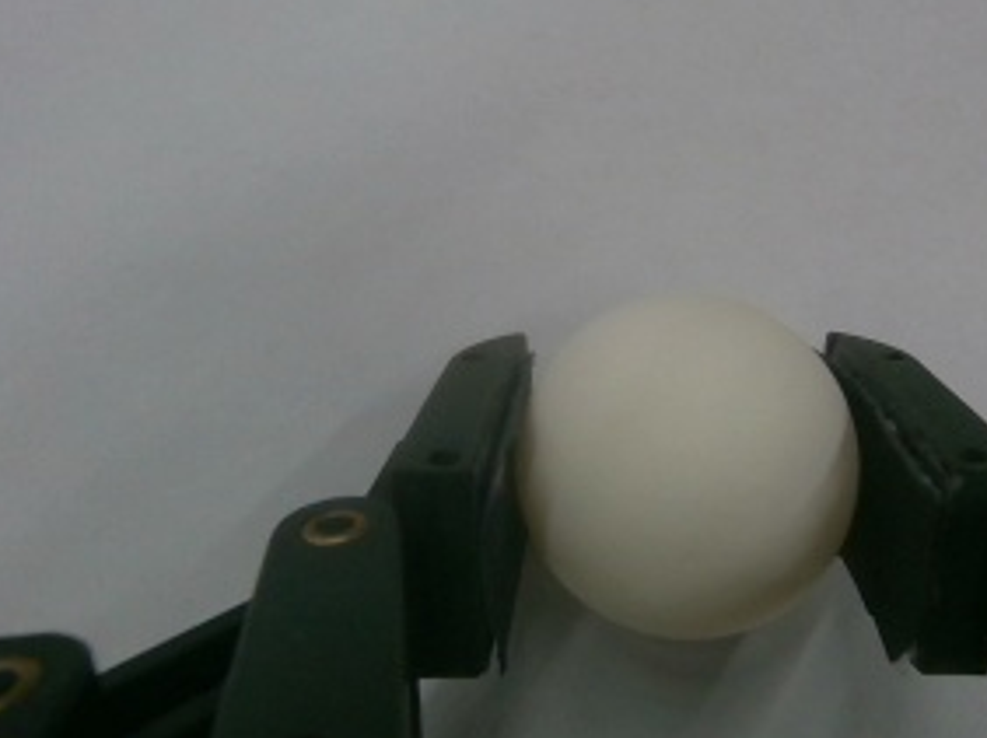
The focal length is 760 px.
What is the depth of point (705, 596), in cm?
6.6
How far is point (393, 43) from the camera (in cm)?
15.2
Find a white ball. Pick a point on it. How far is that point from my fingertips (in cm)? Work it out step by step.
Where the fingertips would meet: at (671, 393), depth ≈ 11.2 cm
White ball: at (687, 449), depth ≈ 6.6 cm
Forward = object depth − fingertip depth = 6.6 − 11.2 = -4.6 cm
Right of the fingertips ≈ -0.3 cm
Down from the fingertips ≈ 0.2 cm
Straight-line distance = √(forward² + right² + down²) = √((-4.6)² + (-0.3)² + 0.2²) = 4.6 cm
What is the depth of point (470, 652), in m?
0.069
